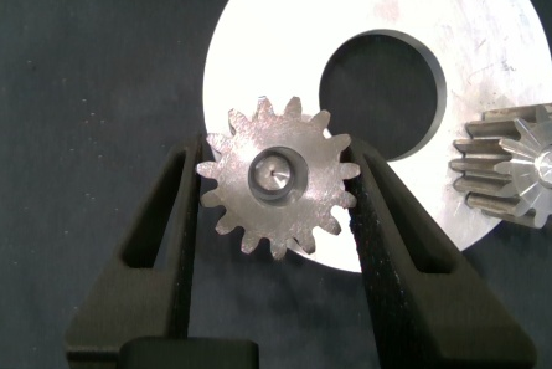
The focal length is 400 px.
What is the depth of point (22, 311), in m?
0.16
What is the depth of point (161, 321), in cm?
6.9
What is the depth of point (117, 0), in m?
0.16
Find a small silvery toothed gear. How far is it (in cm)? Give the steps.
Position in the image: (279, 173)
Endpoints: (263, 97), (290, 238)
Span in pixels = √((290 − 263)² + (238 − 97)²) = 144 px
Actual span ≈ 3.8 cm
Depth = focal length × actual span ÷ span in pixels = 400 × 3.8 ÷ 144 = 10.6 cm
